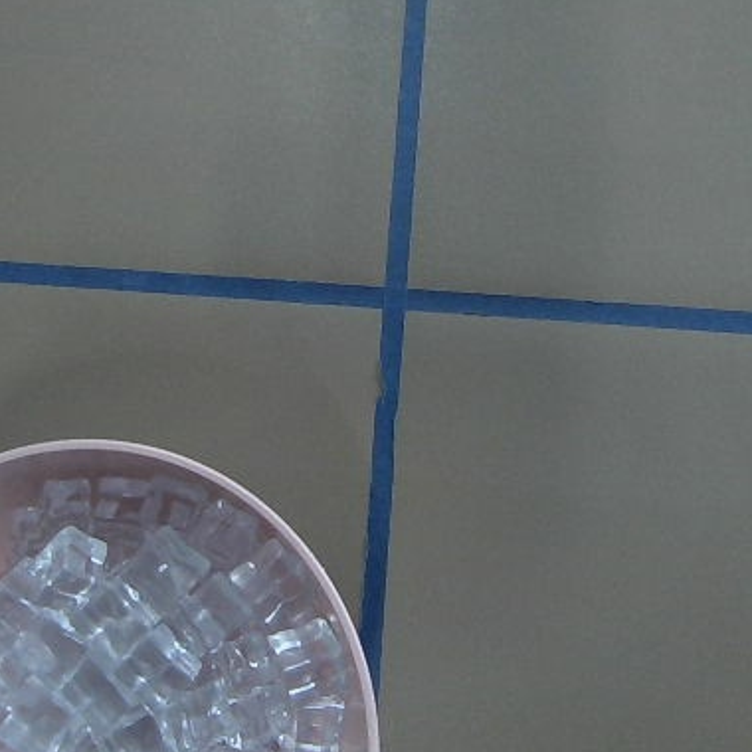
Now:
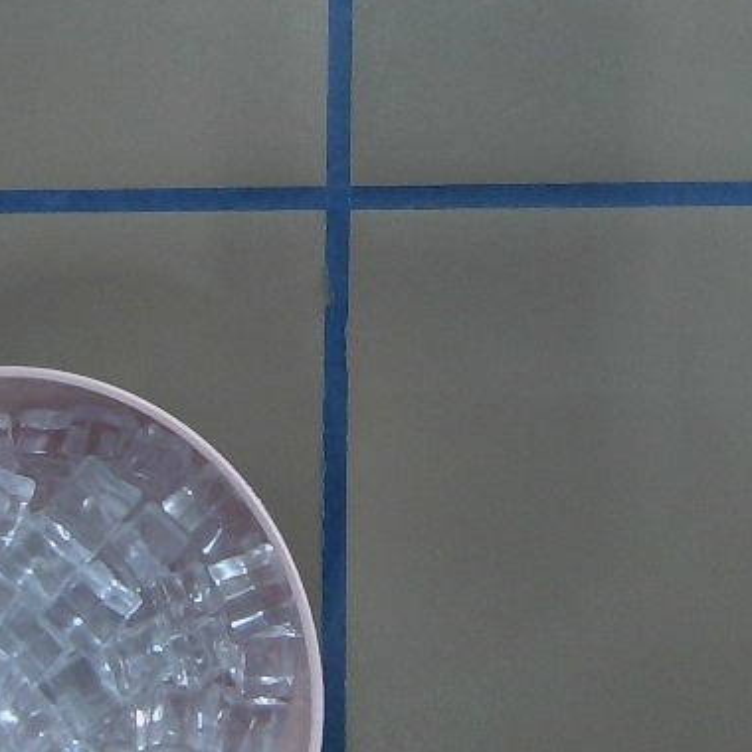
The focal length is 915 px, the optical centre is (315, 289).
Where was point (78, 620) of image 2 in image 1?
[142, 679]
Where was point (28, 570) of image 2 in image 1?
[98, 629]
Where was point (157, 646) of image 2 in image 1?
[215, 708]
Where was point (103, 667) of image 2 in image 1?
[164, 726]
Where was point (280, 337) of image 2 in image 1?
[333, 422]
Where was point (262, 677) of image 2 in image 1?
[306, 745]
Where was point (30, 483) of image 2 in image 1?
[103, 546]
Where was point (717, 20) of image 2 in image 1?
[744, 166]
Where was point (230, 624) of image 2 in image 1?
[287, 693]
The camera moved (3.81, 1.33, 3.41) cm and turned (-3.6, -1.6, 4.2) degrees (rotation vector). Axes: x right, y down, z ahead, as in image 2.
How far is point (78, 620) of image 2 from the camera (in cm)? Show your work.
Same point in image 1: (142, 679)
Lens distortion: small
With the camera's turn undone = (142, 679) rotated by (3.6, 1.6, -4.2) degrees = (198, 622)
Shift in x = 198 - 78 = 120 px
Pixels from centre = 198 - 315 = -117 px
Depth = (focal length · move right - pixels from centre · move ahead) / shift = (915 · 3.81 - (-117) · 3.41) / 120 = (3486.15 - (-398.97)) / 120 = 3885.12 / 120 = 32.4 cm
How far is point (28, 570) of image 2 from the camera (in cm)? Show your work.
Same point in image 1: (98, 629)
Lens distortion: small
With the camera's turn undone = (98, 629) rotated by (3.6, 1.6, -4.2) degrees = (152, 577)
Shift in x = 152 - 28 = 124 px
Pixels from centre = 152 - 315 = -163 px
Depth = (focal length · move right - pixels from centre · move ahead) / shift = (915 · 3.81 - (-163) · 3.41) / 124 = (3486.15 - (-555.83)) / 124 = 4041.98 / 124 = 32.6 cm
